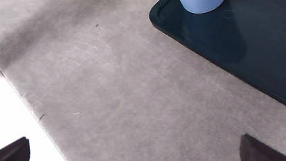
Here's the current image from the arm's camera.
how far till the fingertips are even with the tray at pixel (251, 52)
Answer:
about 211mm
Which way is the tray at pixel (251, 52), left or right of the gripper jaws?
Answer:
right
